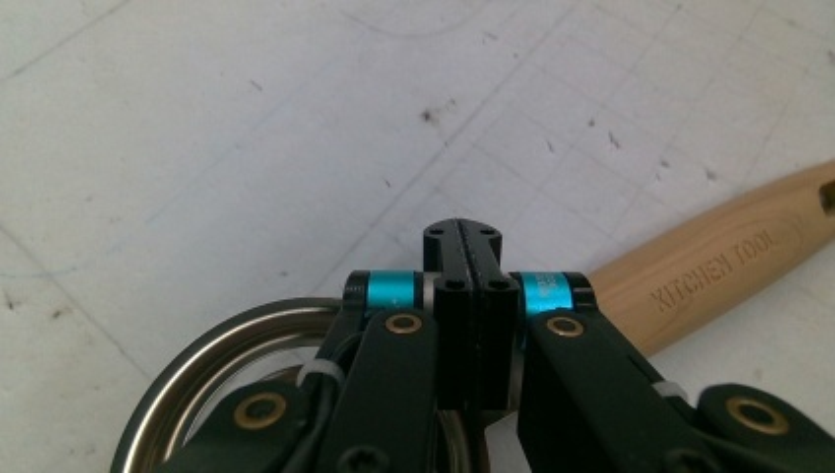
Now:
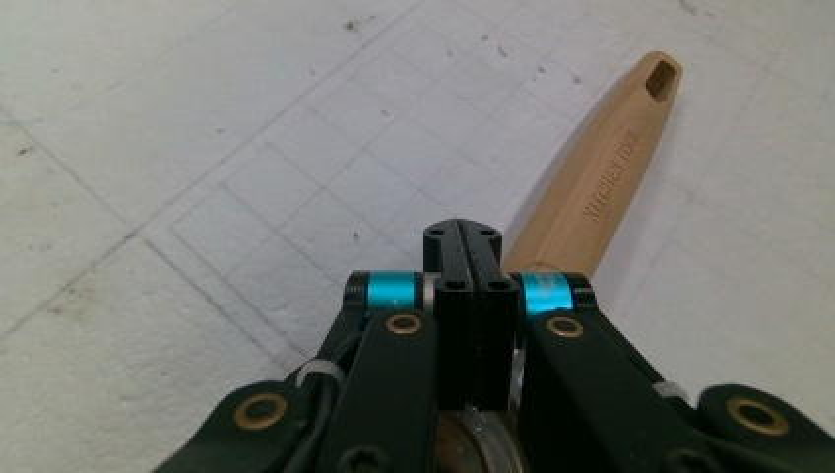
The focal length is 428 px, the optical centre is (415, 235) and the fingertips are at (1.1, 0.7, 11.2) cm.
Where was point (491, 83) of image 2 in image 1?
[606, 188]
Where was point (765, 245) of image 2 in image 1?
out of view
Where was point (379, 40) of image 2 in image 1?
[463, 134]
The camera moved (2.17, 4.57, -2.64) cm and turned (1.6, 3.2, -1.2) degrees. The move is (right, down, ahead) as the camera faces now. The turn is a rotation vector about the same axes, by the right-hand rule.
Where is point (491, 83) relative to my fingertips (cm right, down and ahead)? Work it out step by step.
Match in image 1: (606, 188)
Lens distortion: small
Corrected for the turn = (606, 188) rotated by (-1.6, -3.2, 1.2) degrees = (578, 205)
Shift in y = 205 - 83 = 122 px
Pixels from centre = 205 - 235 = -30 px
Depth = (focal length × move down - pixels from centre × move ahead) / shift = (428 × 4.57 - (-30) × (-2.64)) / 122 = (1955.96 - 79.2) / 122 = 1876.76 / 122 = 15.4 cm
Right of the camera = (x - centre x) × depth / focal length = (491 - 415) × 15.4 / 428 = 2.7 cm
Down from the camera = (y - centre y) × depth / focal length = (83 - 235) × 15.4 / 428 = -5.5 cm
From the fingertips = (right, down, depth) - fingertips = (2.7, -5.5, 15.4) - (1.1, 0.7, 11.2) = (1.6, -6.2, 4.2) cm
Is that point where the fingertips would close? no
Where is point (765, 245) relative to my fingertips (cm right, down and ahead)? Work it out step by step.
Match in image 1: out of view, so can't triangulate
Depth ≈ 13.4 cm
Right of the camera = (x - centre x) × depth / focal length = (765 - 415) × 13.4 / 428 = 11.0 cm
Down from the camera = (y - centre y) × depth / focal length = (245 - 235) × 13.4 / 428 = 0.3 cm
From the fingertips = (right, down, depth) - fingertips = (11.0, 0.3, 13.4) - (1.1, 0.7, 11.2) = (9.9, -0.4, 2.2) cm
Is that point where the fingertips would close? no
